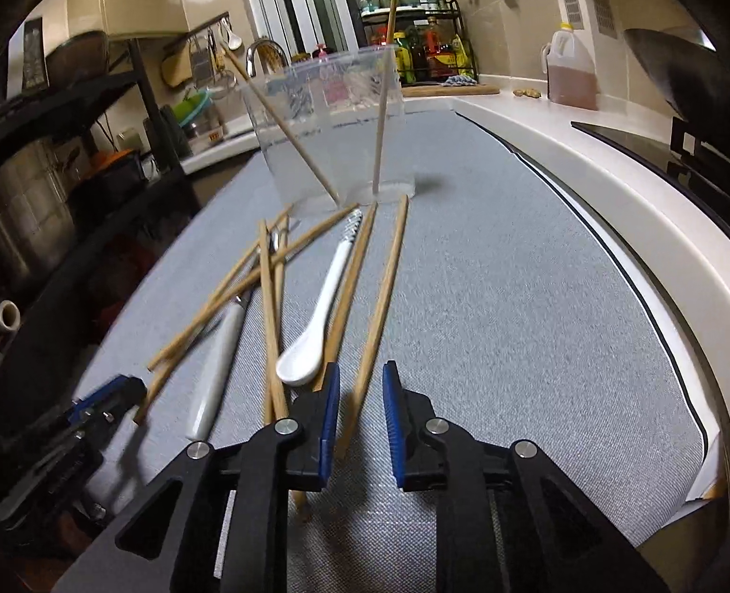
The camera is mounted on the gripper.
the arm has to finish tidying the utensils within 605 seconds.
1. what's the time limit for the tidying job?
605 seconds
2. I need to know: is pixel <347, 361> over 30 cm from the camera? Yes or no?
no
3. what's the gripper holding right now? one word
nothing
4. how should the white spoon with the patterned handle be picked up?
gently, by the handle
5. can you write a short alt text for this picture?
a robot gripper reaches toward scattered utensils on a grey mat in a kitchen.
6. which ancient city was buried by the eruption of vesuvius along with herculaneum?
pompeii
